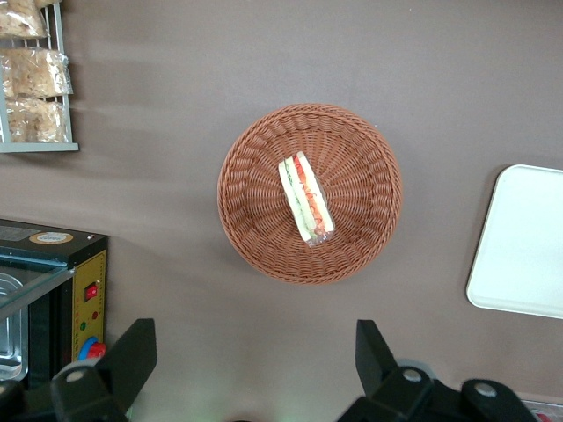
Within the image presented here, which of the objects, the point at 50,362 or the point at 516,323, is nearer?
the point at 50,362

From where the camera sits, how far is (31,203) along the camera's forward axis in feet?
2.012

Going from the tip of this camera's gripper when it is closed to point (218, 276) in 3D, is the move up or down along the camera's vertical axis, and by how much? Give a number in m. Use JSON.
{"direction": "down", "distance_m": 0.061}

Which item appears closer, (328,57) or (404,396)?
(404,396)

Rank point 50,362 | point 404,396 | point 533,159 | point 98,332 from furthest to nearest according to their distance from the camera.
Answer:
point 98,332, point 533,159, point 50,362, point 404,396

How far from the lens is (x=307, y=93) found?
1.837 feet

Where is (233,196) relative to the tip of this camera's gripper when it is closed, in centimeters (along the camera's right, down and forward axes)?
(-7.1, -8.4, 39.9)

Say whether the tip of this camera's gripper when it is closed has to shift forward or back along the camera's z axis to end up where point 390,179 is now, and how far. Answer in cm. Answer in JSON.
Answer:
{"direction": "forward", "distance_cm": 36.9}

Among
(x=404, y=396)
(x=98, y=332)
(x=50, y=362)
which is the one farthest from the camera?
(x=98, y=332)

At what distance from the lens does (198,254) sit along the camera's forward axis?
2.058 ft

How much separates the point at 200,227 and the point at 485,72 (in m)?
0.542

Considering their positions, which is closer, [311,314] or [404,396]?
[404,396]

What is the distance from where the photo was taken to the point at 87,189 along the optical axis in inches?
23.83

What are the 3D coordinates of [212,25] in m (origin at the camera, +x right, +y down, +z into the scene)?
(-0.114, -0.303, 0.542)

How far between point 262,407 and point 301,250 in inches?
13.87

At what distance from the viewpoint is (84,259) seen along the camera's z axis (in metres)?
0.551

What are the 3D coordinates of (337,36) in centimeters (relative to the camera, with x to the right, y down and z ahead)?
(8.5, -28.5, 54.0)

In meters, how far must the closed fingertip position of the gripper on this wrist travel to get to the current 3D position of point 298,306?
0.498

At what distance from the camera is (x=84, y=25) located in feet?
1.791

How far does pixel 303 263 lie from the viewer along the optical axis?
59.5cm

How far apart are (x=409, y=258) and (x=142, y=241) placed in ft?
1.605

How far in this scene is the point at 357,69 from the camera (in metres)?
0.550

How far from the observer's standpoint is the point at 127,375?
0.397 feet

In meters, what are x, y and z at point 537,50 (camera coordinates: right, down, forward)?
(0.401, -0.261, 0.537)

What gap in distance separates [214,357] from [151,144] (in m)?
0.422

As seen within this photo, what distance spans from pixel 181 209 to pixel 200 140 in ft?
0.419

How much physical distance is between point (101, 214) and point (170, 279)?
17.1 cm
